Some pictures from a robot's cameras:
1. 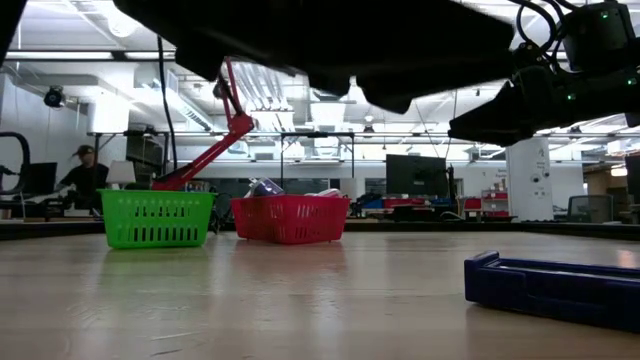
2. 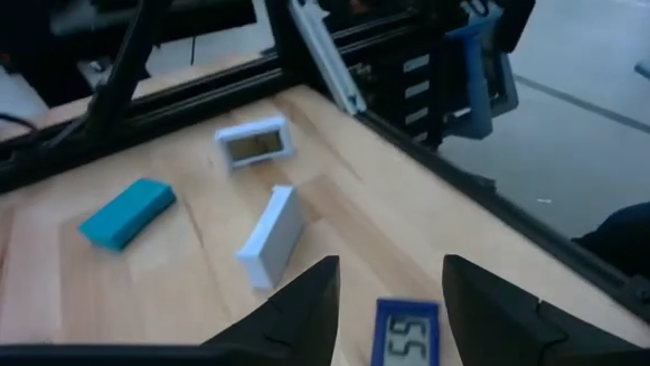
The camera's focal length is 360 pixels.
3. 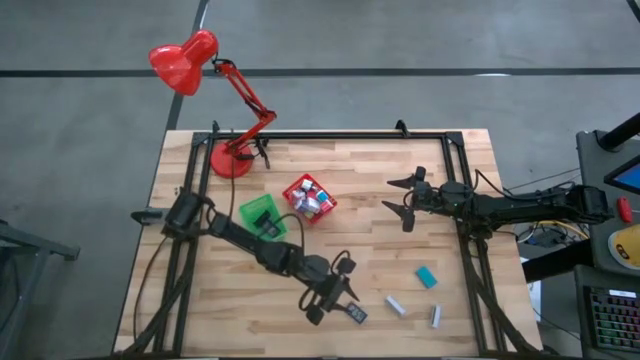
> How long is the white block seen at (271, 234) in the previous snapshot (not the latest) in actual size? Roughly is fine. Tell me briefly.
Approximately 6 centimetres.
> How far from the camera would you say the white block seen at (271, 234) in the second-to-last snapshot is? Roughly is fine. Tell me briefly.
Looks like 22 centimetres.
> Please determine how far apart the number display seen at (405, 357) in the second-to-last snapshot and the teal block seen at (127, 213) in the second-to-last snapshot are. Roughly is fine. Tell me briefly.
Straight line: 23 centimetres.
